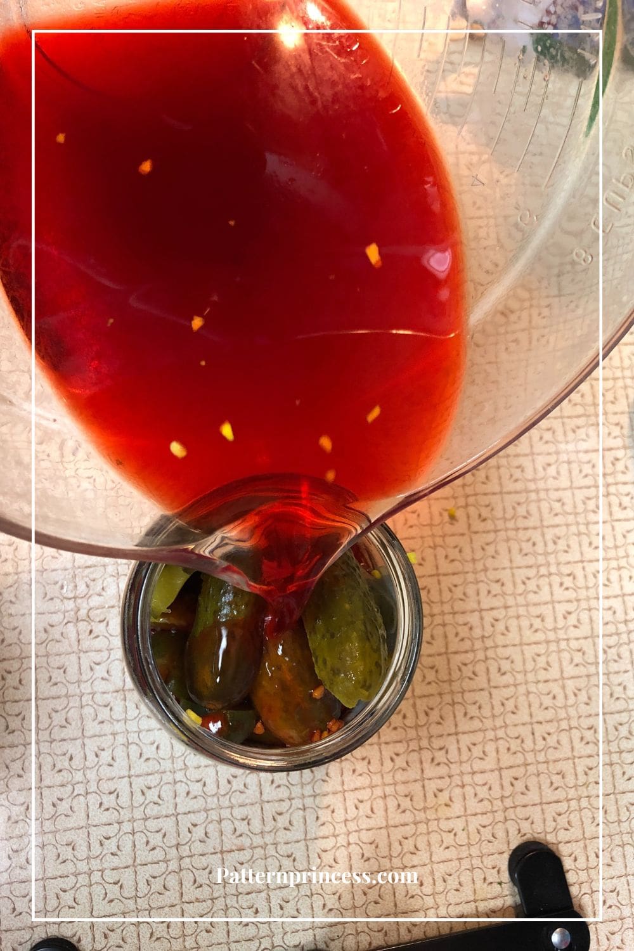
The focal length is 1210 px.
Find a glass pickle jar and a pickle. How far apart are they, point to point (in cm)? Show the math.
Glass pickle jar: pixel (355, 719), depth ≈ 37.6 cm
Pickle: pixel (347, 633), depth ≈ 35.3 cm
Gap across the image ≈ 3.0 cm
Depth gap = 37.6 - 35.3 = 2.3 cm
Straight-line distance = √(gap across the image² + depth gap²) = √(3.0² + 2.3²) = 3.8 cm
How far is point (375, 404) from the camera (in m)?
0.29
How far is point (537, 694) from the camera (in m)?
0.42
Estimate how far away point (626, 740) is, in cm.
42.1
